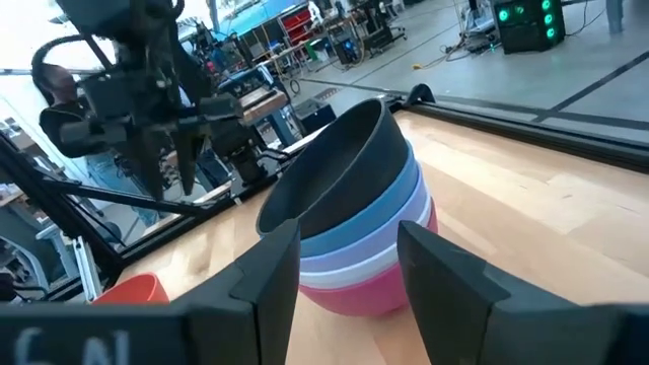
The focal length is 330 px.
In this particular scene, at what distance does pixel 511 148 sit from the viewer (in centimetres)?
42.7

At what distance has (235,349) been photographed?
0.046 metres

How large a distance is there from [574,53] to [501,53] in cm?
82.5

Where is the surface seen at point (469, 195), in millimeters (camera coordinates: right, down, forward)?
(176, 17, 390)

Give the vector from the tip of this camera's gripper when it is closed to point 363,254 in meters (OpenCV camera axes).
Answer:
(0.017, 0.031, 0.110)

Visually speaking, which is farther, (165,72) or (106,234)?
(106,234)

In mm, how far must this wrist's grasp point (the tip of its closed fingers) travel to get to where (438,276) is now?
36

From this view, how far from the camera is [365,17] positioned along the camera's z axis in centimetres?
504.2

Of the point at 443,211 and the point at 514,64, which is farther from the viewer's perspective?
the point at 514,64

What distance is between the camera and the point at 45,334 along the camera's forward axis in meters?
0.032

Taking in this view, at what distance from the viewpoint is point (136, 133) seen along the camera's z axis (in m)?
0.335

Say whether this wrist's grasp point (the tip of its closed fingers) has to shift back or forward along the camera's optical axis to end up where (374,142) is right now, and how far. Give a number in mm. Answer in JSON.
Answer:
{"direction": "forward", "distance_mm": 104}

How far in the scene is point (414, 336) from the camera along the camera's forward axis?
27.1 centimetres

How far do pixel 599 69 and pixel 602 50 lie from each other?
34.8 cm

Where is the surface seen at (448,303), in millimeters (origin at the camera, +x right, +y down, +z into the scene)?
(28, 28, 73)

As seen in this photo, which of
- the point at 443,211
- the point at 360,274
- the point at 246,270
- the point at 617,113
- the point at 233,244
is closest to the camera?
the point at 246,270

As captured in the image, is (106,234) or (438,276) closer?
(438,276)

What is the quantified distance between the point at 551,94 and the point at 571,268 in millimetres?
2522

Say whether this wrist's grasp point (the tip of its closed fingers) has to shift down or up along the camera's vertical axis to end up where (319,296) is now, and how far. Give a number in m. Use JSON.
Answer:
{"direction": "down", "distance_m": 0.069}

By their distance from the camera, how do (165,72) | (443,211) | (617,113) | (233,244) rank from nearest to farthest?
(165,72) < (443,211) < (233,244) < (617,113)

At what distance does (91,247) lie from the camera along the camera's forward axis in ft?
2.244

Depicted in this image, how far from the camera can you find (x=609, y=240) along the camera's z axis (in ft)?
0.854

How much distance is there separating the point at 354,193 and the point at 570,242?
208 millimetres

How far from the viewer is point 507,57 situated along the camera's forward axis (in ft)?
10.335

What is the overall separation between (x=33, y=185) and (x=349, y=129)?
0.650 m

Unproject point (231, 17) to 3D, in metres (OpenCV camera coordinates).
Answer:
(-1.223, -2.181, 4.319)

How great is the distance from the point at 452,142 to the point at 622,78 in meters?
2.322
